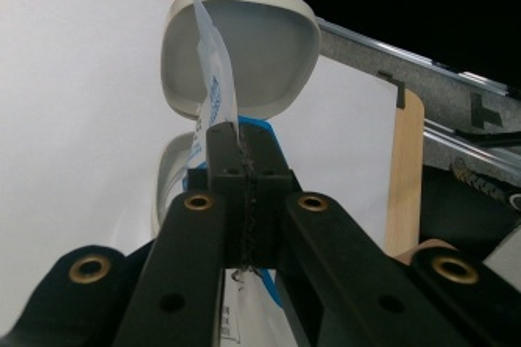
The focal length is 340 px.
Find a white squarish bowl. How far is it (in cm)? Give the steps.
Pixel: (242, 46)
Opposite edges: (161, 51), (318, 51)
Size in pixels = 318 − 161 = 157 px
Physical size ≈ 7.4 cm
Depth = focal length × physical size ÷ size in pixels = 340 × 7.4 ÷ 157 = 16.0 cm
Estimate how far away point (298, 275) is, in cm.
7.7
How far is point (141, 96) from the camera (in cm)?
32.9
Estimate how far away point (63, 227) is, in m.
0.257
